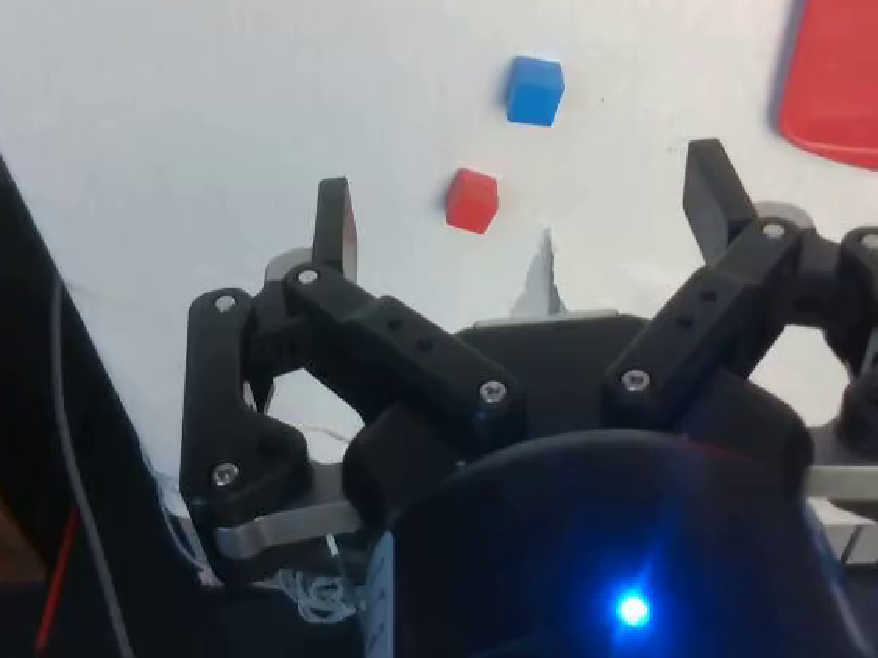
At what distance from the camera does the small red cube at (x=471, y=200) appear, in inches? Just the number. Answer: 25.1
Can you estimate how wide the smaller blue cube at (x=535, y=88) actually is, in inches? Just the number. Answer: 1.4
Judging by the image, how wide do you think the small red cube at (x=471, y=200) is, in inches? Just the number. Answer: 1.4
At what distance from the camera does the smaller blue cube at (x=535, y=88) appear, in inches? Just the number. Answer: 22.7
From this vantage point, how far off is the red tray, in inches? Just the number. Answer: 22.6
